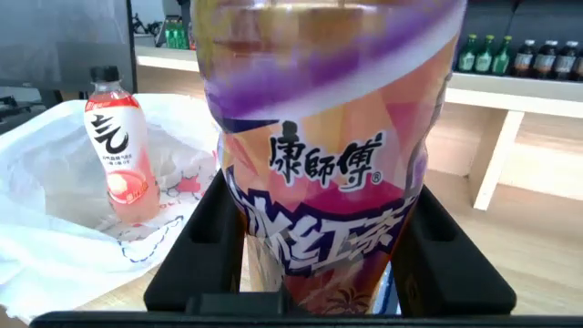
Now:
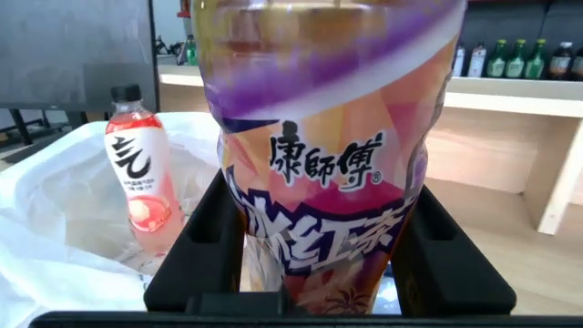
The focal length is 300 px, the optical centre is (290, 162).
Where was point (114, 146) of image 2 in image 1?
[93, 123]
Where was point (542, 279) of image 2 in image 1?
hidden
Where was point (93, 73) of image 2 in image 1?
[68, 51]
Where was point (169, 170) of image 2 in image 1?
[146, 148]
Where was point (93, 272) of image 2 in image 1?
[74, 239]
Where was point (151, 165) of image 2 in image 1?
[129, 141]
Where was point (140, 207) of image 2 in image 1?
[118, 180]
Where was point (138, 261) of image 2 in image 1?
[117, 231]
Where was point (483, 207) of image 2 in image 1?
[432, 187]
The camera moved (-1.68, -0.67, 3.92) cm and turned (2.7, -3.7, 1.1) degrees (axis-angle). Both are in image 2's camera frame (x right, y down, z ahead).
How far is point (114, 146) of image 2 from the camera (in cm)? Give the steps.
Match in image 1: (93, 123)
Lens distortion: small
Corrected for the turn = (93, 123) rotated by (-2.7, 3.7, -1.1) degrees = (120, 142)
Disparity in x = 120 − 114 = 6 px, too small to triangulate
Estimated depth ≈ 31.5 cm
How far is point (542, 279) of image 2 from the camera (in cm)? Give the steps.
Match in image 1: hidden, so can't triangulate
Estimated depth ≈ 32.1 cm
